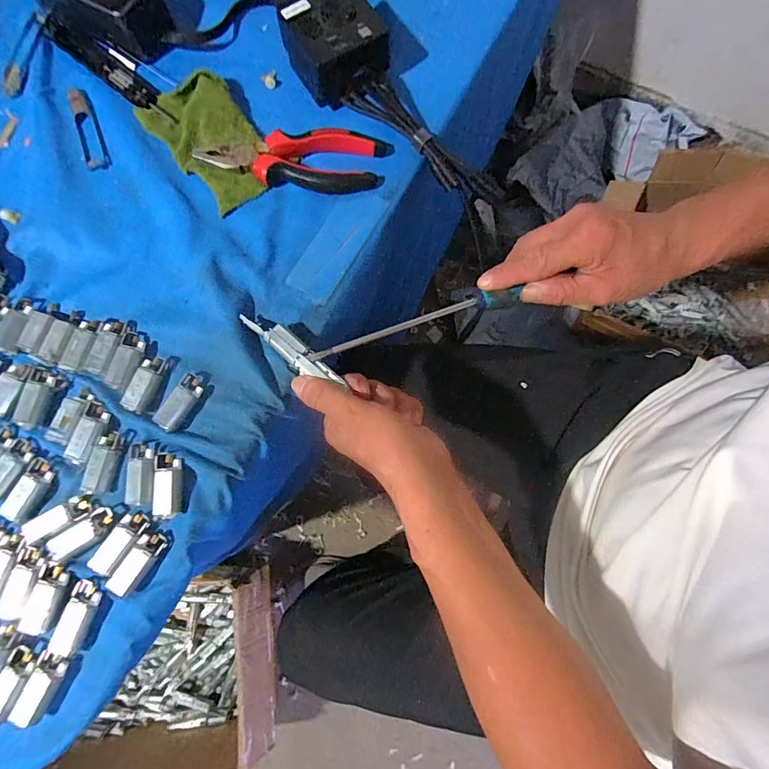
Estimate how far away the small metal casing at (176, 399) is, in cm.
33.7
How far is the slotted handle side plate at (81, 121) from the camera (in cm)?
39.9
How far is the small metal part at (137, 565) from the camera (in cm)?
31.3
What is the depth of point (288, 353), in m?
0.33
